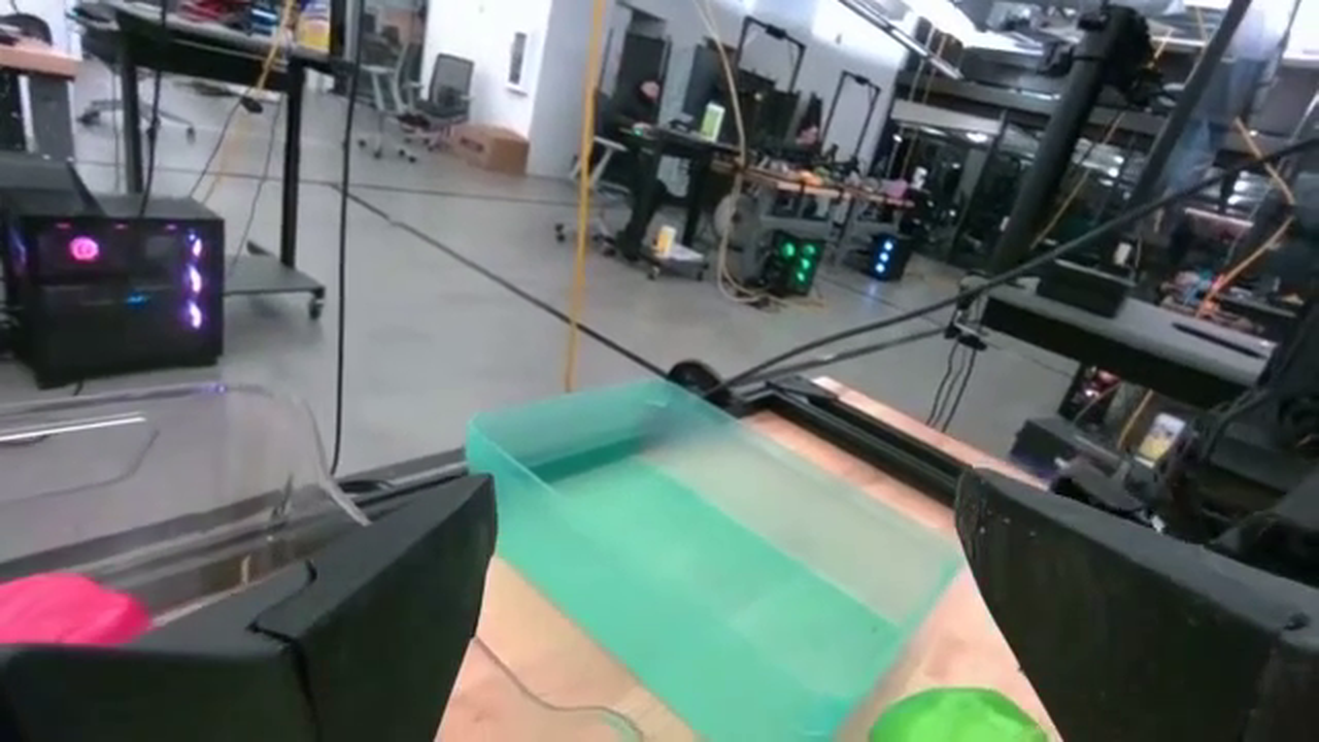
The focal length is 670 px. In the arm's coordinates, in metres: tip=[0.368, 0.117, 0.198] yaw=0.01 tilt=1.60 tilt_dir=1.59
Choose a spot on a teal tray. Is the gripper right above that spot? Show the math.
Teal tray: pixel (722, 536)
Where the gripper would land: below the image
Gap right in the image ≈ 0.082 m
Gap up in the image ≈ 0.314 m
Image right, in the arm's axes = (cos(yaw), sin(yaw)) = (cos(0.01), sin(0.01)) = (1.000, 0.010)
Image up, in the arm's axes = (-sin(yaw), cos(yaw)) = (-0.010, 1.000)
Move = gap right * image right + gap up * image up = 0.082 * (1.000, 0.010) + 0.314 * (-0.010, 1.000) = (0.079, 0.315) m
New position = tip + move = (0.368, 0.117) + (0.079, 0.315) = (0.447, 0.432) m
Distance to move = sqrt(0.079^2 + 0.315^2) = 0.325 m
Lined up (within 0.02 m)? 0.325 >= 0.02, so no
